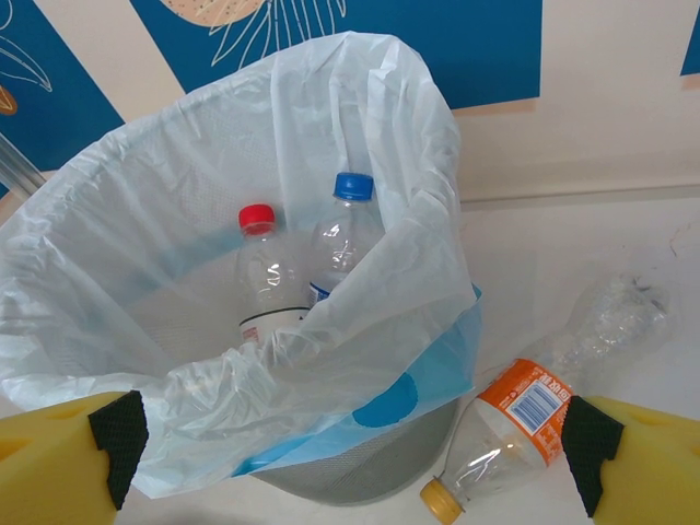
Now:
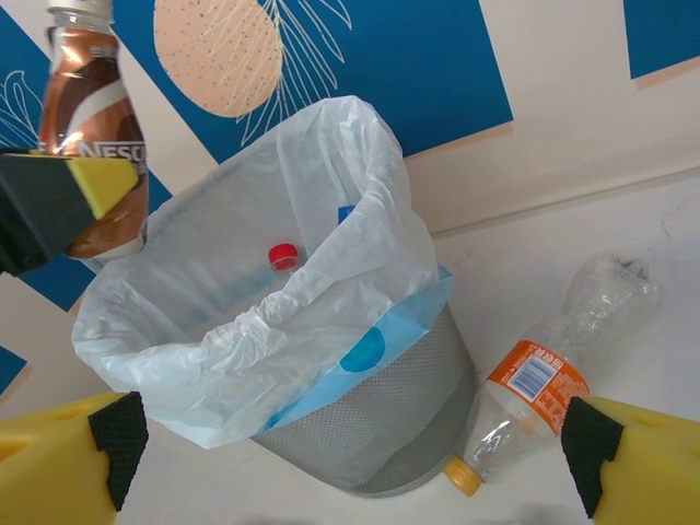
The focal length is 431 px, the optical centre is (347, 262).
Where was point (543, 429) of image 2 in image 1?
[536, 461]
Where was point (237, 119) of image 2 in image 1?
[211, 30]
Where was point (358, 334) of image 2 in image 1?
[386, 383]
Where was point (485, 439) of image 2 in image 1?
[470, 465]
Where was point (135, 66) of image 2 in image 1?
out of view
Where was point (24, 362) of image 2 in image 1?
out of view
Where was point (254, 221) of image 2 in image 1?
[226, 171]
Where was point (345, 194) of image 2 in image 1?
[347, 157]
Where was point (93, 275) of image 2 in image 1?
[5, 189]
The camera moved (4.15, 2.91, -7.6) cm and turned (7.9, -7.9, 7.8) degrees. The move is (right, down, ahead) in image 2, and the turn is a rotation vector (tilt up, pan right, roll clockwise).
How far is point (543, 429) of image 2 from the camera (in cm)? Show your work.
Same point in image 1: (536, 461)
Lens distortion: small
Without the rotation = (536, 461) rotated by (-7.9, 7.9, -7.8) degrees = (666, 522)
Disparity in x = 666 - 543 = 123 px
Pixels from centre = 666 - 347 = 319 px
Depth = (focal length × move right - pixels from centre × move ahead) / disparity = (431 × 4.15 - 319 × (-7.6)) / 123 = (1788.65 - (-2424.4)) / 123 = 4213.05 / 123 = 34.3 cm
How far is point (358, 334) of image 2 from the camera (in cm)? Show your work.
Same point in image 1: (386, 383)
Lens distortion: small
Without the rotation = (386, 383) rotated by (-7.9, 7.9, -7.8) degrees = (472, 443)
Disparity in x = 472 - 358 = 114 px
Pixels from centre = 472 - 347 = 125 px
Depth = (focal length × move right - pixels from centre × move ahead) / disparity = (431 × 4.15 - 125 × (-7.6)) / 114 = (1788.65 - (-950)) / 114 = 2738.65 / 114 = 24.0 cm
